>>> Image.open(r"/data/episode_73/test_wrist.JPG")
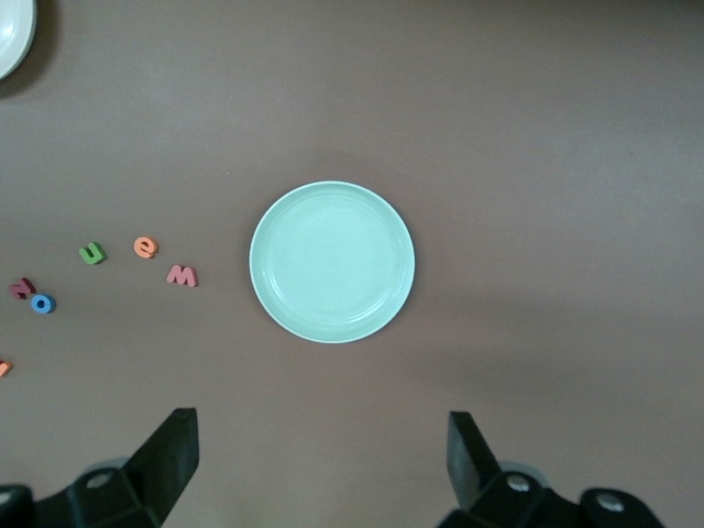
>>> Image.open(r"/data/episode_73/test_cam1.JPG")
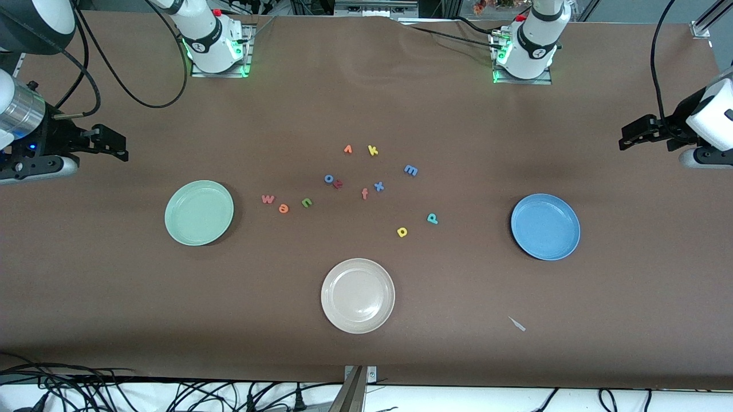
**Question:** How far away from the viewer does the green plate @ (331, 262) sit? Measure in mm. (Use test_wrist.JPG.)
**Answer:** Estimated at 533 mm.

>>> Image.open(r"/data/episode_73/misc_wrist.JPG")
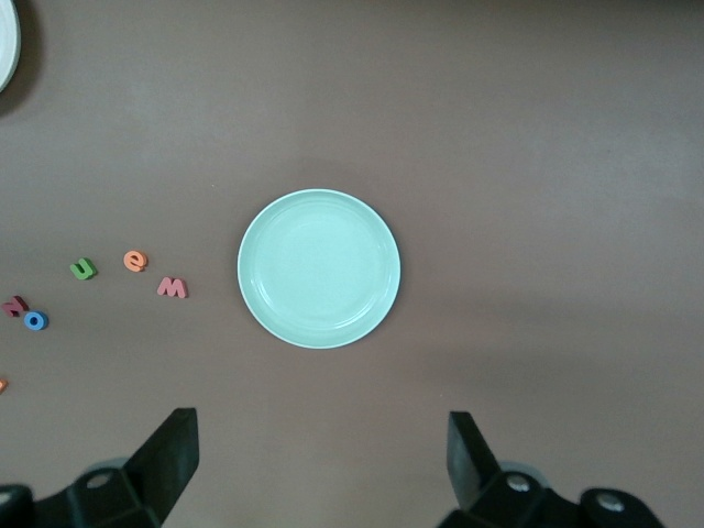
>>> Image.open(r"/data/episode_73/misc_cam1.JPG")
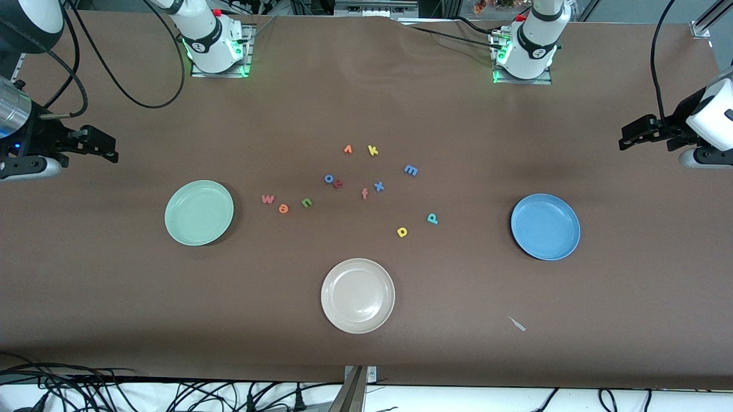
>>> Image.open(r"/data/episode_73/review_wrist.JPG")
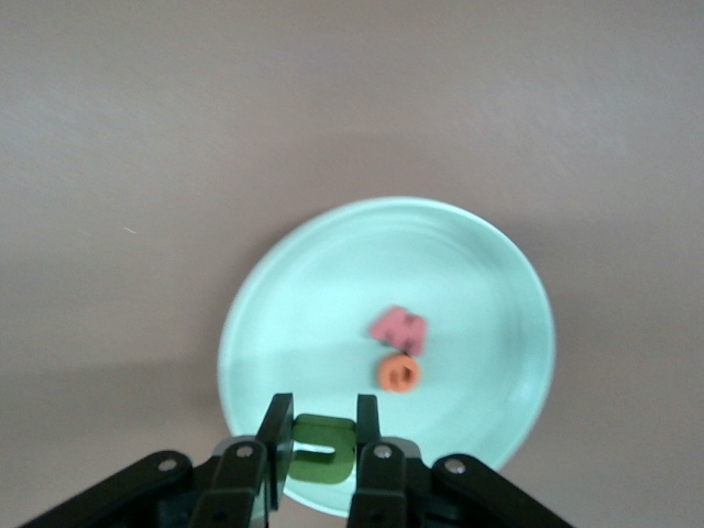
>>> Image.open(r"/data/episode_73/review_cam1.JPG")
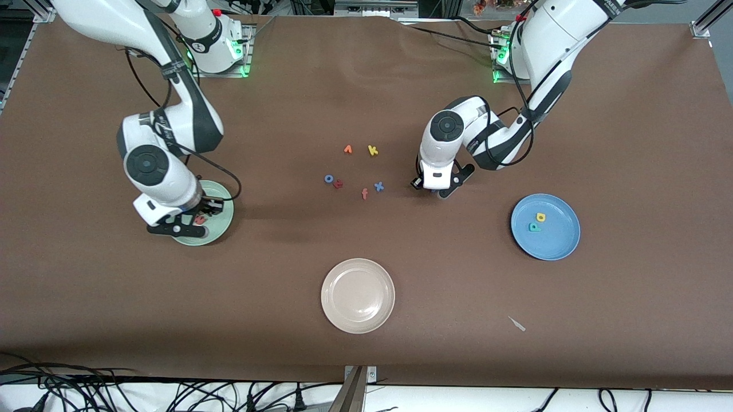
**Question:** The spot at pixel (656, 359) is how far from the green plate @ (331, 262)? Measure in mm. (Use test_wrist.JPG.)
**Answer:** They're about 444 mm apart.

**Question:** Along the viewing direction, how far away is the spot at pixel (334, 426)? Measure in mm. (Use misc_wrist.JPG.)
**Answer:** I'd say 583 mm.

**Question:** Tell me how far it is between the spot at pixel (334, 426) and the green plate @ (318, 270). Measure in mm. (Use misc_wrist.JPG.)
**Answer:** I get 220 mm.

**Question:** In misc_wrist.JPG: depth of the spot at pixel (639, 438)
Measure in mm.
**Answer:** About 581 mm from the camera.

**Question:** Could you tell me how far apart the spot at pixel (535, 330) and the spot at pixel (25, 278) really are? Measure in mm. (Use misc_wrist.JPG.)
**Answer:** roughly 671 mm

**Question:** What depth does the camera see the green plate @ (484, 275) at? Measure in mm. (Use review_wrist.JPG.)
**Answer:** It's about 262 mm away.

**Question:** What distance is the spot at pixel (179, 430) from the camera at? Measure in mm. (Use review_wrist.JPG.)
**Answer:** About 261 mm from the camera.

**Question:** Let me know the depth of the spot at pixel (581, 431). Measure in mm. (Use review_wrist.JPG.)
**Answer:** Around 308 mm.

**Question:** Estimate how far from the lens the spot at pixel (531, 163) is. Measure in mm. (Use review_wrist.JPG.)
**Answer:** Its depth is about 265 mm.

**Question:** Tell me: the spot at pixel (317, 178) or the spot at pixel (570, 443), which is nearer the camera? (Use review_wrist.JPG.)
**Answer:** The spot at pixel (317, 178) is in front.

